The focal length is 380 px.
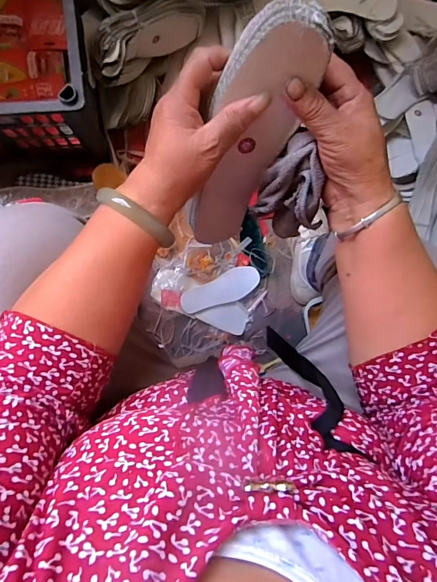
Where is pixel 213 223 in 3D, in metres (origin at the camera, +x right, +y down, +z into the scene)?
(-0.005, -0.073, 0.409)

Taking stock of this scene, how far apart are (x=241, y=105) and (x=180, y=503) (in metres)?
0.268

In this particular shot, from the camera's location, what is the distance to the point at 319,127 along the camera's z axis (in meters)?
0.291

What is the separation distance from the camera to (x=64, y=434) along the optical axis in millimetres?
295

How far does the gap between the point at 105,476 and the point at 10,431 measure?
80mm

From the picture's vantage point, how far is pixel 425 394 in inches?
12.68

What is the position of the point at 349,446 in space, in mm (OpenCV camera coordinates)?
(104, 124, 302)

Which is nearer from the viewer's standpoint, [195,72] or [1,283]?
[195,72]

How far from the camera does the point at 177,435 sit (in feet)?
0.850

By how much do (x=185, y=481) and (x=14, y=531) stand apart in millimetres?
99

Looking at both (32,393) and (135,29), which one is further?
(135,29)

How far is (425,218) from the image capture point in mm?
719

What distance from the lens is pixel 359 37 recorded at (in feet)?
2.510

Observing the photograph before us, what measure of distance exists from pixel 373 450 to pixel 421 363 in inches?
3.26

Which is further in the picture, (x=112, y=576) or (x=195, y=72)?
(x=195, y=72)

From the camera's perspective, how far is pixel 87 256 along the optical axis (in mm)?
299

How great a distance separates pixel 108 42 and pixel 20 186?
0.313 meters

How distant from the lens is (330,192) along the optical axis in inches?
12.97

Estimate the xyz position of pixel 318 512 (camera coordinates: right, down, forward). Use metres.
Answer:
(0.056, 0.124, 0.213)

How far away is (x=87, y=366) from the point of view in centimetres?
30.9

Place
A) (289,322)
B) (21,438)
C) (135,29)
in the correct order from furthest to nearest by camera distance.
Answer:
(289,322) > (135,29) > (21,438)

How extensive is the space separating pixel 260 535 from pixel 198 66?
1.018 feet

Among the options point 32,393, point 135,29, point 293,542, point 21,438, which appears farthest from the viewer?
point 135,29
